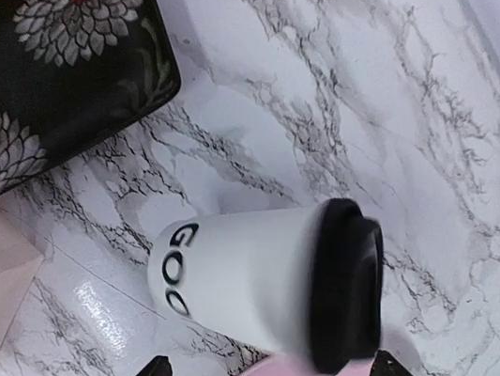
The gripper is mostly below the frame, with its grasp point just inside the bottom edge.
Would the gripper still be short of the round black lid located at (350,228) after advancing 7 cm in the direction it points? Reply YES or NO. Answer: NO
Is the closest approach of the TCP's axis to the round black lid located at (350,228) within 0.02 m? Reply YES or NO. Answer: NO
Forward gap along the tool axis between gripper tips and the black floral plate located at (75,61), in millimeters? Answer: 178 mm along the approach axis.
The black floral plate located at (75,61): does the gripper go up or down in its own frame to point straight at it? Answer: You'd move up.
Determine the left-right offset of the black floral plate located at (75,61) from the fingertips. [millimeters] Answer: I'd say 154 mm to the left.
